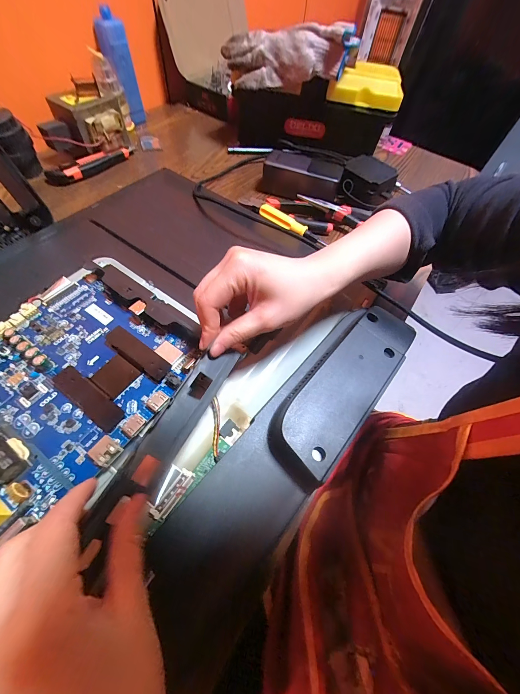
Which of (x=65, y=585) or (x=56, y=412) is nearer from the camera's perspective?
(x=65, y=585)

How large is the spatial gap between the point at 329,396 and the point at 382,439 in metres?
0.101

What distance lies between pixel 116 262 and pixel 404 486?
0.383 metres

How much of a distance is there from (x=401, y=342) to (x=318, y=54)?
1.490 ft

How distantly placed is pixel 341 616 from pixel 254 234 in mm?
472

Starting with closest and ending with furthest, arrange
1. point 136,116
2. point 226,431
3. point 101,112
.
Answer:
point 226,431 → point 101,112 → point 136,116

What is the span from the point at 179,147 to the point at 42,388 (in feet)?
1.729

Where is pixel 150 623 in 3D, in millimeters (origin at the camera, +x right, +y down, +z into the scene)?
(-52, 132, 130)

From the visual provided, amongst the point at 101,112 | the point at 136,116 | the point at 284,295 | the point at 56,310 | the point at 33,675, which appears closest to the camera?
the point at 33,675

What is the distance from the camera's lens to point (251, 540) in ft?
0.663

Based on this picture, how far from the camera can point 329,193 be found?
0.459 m

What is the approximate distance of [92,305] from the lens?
27.2 centimetres

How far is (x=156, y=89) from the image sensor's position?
26.93 inches

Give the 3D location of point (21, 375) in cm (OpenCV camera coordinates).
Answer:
(-20.2, 2.4, 23.0)

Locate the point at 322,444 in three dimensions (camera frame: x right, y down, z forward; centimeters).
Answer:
(4.8, 7.5, 20.9)

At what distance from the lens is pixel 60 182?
44.1 cm

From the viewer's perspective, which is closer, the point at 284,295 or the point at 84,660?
the point at 84,660

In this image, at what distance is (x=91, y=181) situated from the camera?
456mm

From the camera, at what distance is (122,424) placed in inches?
8.56

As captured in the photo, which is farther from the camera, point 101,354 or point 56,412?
point 101,354

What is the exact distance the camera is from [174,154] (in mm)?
524

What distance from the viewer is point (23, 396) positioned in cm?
22.2

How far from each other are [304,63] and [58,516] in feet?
2.001
